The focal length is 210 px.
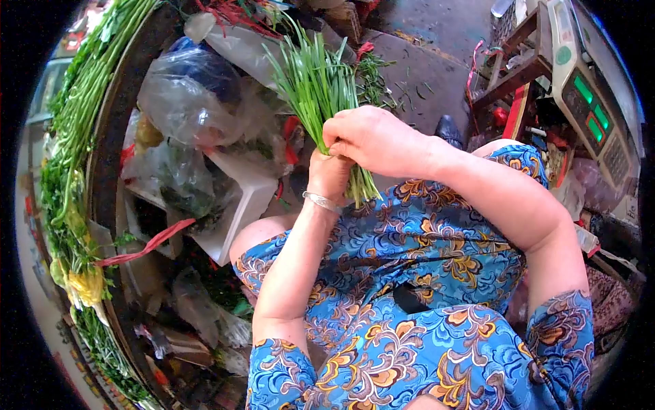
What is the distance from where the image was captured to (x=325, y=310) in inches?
13.95

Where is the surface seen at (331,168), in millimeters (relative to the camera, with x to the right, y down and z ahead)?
(-5, -48, 271)

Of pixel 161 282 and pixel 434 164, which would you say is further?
pixel 161 282

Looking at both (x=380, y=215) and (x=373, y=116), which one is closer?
(x=373, y=116)

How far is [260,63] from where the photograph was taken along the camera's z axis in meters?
0.400

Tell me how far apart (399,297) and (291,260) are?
0.193m

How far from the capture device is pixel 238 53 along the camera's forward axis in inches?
13.85

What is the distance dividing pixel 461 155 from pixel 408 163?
59 millimetres

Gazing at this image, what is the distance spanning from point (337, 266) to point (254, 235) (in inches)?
6.44

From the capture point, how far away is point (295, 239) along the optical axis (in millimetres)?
280

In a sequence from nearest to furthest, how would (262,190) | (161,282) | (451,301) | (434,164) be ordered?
(434,164)
(451,301)
(262,190)
(161,282)

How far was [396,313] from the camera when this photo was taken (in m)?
0.301

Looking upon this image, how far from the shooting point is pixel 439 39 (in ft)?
2.120

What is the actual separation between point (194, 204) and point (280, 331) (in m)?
0.569

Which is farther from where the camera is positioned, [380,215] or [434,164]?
[380,215]

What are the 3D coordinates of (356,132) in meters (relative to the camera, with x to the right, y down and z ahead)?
(0.021, -0.073, 0.203)

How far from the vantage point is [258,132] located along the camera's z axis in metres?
0.654

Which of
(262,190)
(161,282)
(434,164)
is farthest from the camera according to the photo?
(161,282)

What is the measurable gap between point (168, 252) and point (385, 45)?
148.3 cm

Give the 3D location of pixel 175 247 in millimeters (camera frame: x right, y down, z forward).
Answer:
(-891, 235, 897)

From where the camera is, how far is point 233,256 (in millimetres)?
340

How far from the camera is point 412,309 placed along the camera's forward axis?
296mm

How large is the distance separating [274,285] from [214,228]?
2.077 feet
